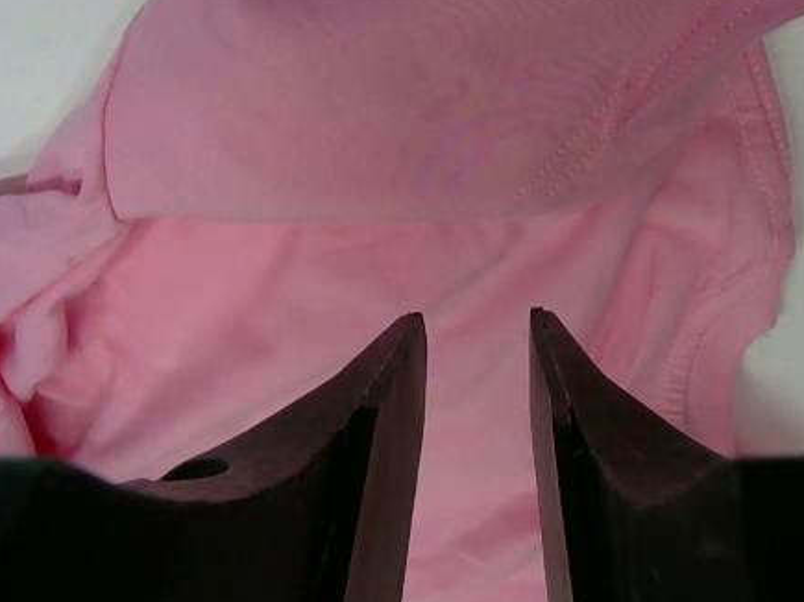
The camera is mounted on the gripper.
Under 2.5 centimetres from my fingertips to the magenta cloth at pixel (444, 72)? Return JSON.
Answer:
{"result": false}
